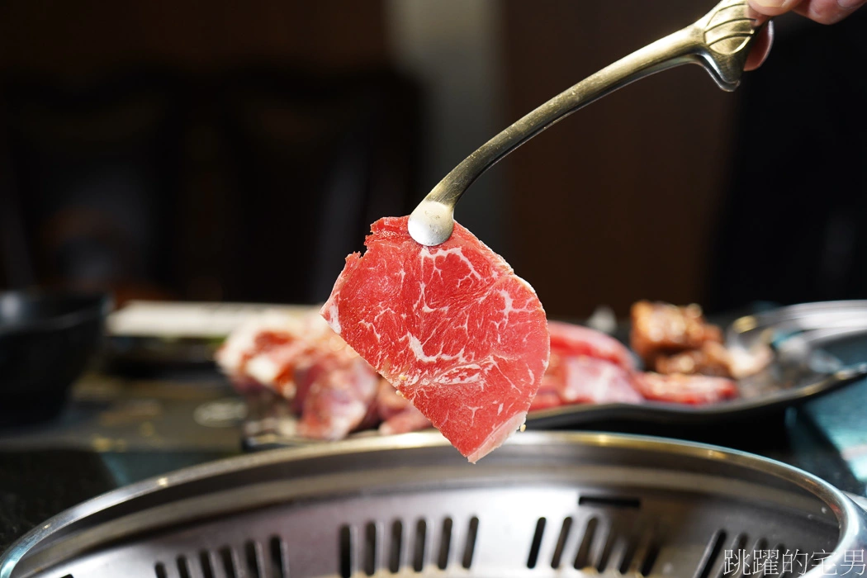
width of the raw beef slice at (445, 331) in scene ... 0.064 m
gripper opening for the grill slot at (419, 545) ... 0.005 m
the grill slot at (419, 545) z-depth ... 0.544 m
